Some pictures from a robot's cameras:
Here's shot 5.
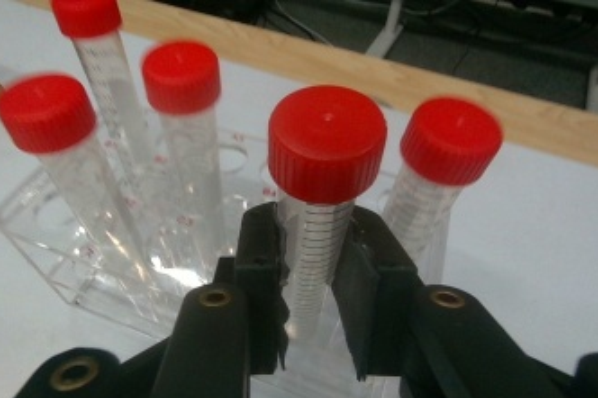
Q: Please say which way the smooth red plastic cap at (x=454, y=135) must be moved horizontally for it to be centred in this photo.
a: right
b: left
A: b: left
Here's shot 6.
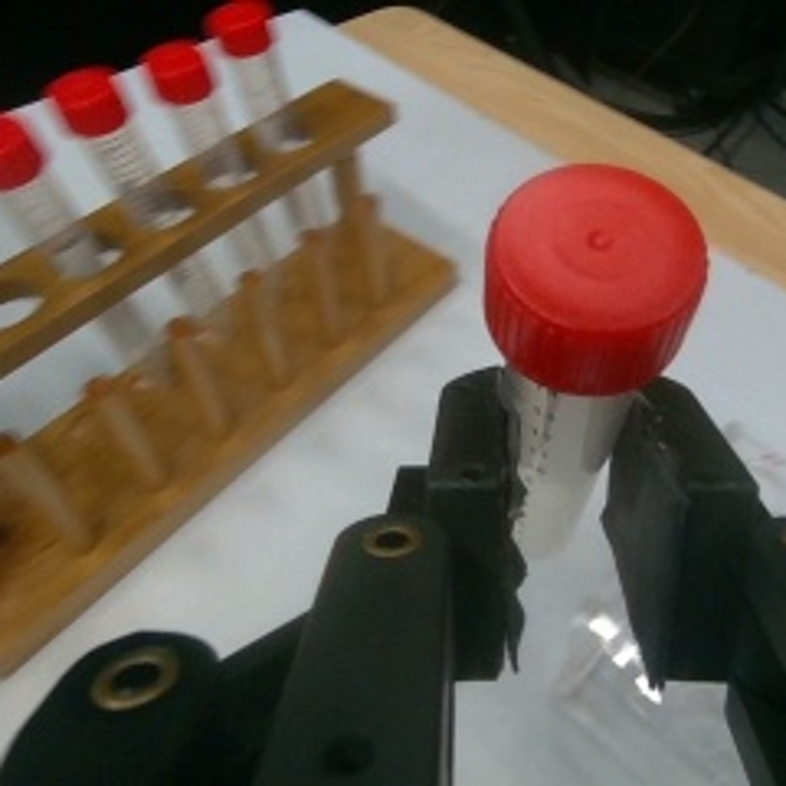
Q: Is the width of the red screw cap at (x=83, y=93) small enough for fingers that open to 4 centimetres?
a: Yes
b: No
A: a: Yes
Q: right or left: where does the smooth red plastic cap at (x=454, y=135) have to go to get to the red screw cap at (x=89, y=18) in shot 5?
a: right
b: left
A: b: left
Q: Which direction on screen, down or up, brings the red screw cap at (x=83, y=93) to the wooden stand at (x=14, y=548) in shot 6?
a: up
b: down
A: b: down
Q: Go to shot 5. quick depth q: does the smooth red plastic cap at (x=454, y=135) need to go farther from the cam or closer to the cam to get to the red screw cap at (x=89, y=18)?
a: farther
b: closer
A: a: farther
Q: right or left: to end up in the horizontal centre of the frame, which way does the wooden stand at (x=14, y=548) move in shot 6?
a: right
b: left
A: a: right
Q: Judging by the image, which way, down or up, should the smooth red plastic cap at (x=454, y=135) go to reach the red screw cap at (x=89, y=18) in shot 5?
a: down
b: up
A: b: up
